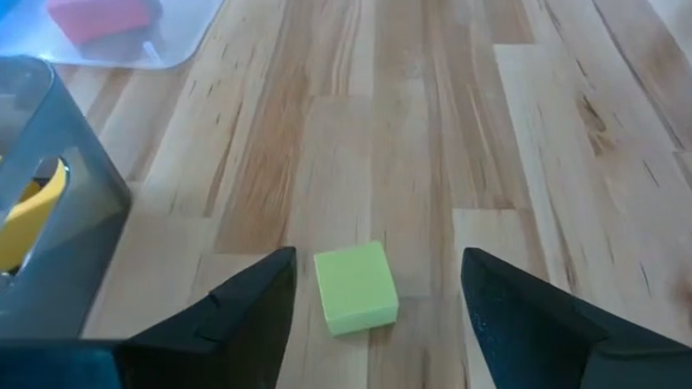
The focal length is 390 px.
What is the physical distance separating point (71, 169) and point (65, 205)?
1.7cm

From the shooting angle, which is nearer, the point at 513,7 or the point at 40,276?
the point at 40,276

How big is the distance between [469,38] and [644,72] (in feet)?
0.398

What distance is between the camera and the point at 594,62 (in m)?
0.271

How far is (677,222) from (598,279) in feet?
0.195

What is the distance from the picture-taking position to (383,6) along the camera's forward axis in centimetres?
32.1

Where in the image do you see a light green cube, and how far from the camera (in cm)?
[357,288], 15.7 cm

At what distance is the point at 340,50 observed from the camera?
291mm

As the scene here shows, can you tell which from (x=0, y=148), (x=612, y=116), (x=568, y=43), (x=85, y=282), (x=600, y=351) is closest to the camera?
(x=600, y=351)

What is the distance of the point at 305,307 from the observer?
184mm

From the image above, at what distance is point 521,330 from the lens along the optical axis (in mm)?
78

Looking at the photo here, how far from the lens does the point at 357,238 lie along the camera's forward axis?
0.203 meters

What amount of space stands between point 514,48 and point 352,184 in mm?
171

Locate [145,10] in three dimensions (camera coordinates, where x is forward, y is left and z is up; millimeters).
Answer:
(306, 160, 146)

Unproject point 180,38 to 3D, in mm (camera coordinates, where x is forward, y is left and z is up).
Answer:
(304, 130, 123)

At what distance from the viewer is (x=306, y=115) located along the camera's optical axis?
0.255 metres

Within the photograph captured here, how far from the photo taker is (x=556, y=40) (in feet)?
0.937

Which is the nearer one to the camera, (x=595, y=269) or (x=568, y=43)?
(x=595, y=269)
